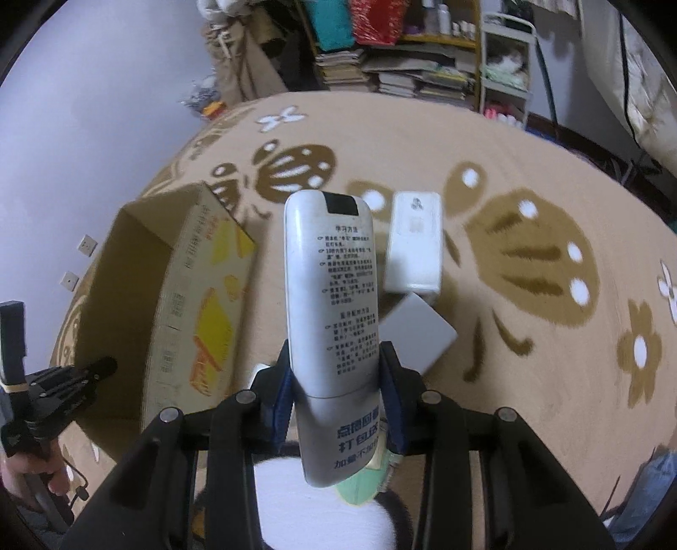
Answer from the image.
<question>What is the distance between the camera and point (444, 148)?</question>
<answer>The camera is 28.6 cm from point (444, 148).</answer>
<question>Tell me by how much point (340, 393) is farther from the camera than point (491, 433).</question>
<answer>Around 3.4 cm, I think.</answer>
<question>Please tell me the depth of point (164, 300) as seen from the camera.</question>
<answer>The camera is 14.9 cm from point (164, 300).</answer>
